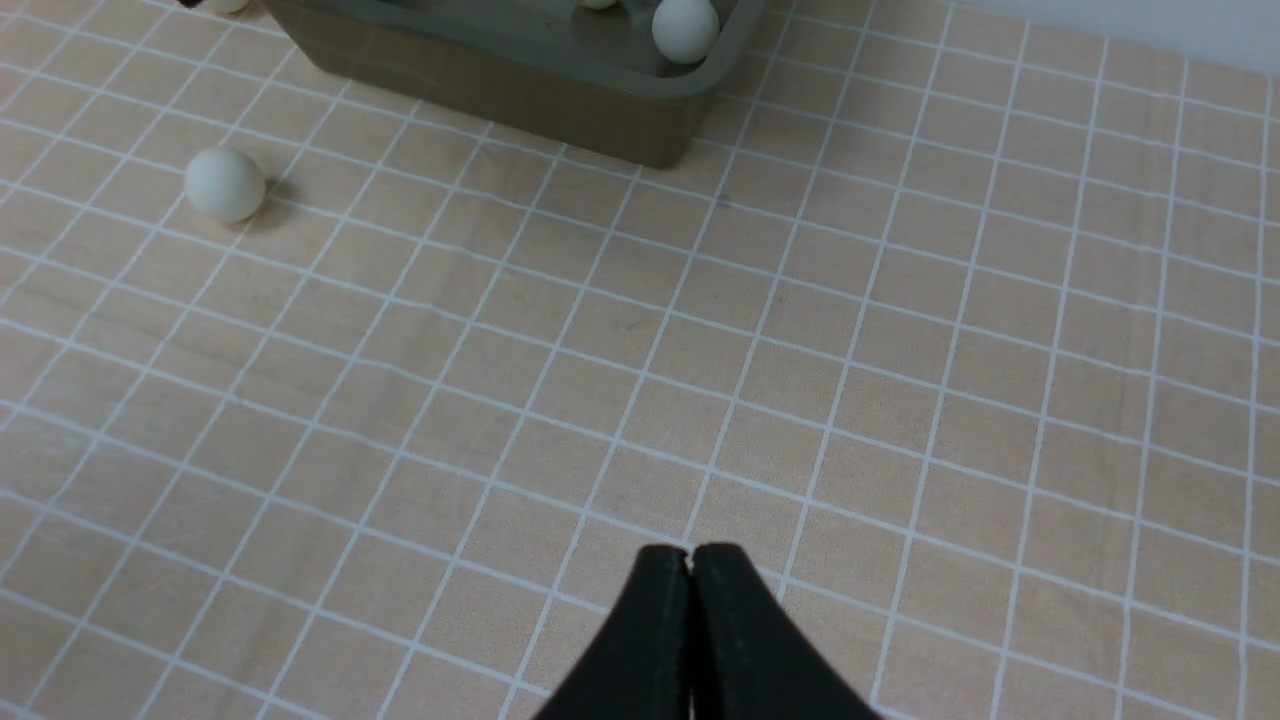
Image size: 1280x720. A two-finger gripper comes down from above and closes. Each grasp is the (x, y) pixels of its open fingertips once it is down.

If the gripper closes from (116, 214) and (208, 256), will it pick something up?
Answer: No

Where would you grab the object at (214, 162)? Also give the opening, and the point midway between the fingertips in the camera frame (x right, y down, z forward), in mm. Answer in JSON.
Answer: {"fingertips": [[184, 228], [286, 176]], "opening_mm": 60, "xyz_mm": [-232, -95, 499]}

